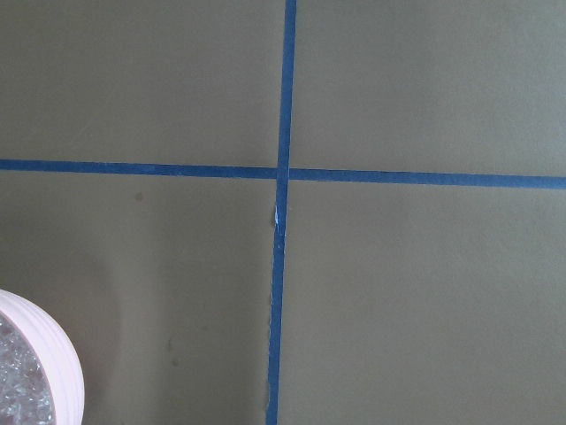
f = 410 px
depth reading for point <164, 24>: 37.7 cm
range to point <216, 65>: 37.3 cm
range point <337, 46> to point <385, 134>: 9.0 cm
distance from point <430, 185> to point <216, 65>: 21.9 cm
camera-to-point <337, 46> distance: 36.6 cm
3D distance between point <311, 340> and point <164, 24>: 31.6 cm
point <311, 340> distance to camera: 35.7 cm
